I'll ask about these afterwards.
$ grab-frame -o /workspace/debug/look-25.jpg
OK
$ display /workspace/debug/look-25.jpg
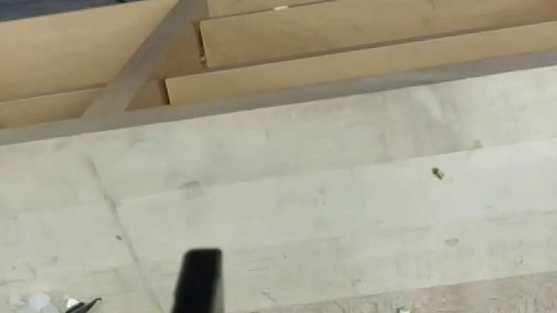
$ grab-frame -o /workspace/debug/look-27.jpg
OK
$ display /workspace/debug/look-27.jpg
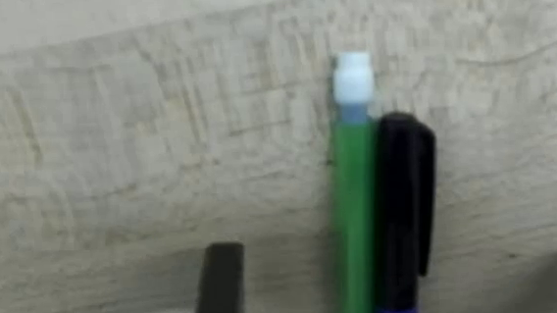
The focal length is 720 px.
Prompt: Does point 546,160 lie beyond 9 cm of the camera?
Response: yes

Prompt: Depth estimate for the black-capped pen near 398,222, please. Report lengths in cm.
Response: 15.7

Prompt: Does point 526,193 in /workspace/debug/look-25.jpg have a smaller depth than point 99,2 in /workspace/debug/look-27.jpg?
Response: no

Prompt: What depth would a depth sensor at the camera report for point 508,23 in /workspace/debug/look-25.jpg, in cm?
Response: 103.8

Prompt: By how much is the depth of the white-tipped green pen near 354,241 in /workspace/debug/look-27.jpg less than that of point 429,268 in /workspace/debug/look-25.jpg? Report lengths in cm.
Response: 30.0

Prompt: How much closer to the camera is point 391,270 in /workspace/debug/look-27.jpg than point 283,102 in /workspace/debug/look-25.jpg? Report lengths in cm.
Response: 26.8

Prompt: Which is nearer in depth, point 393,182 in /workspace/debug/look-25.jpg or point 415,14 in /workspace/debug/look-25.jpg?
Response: point 393,182 in /workspace/debug/look-25.jpg

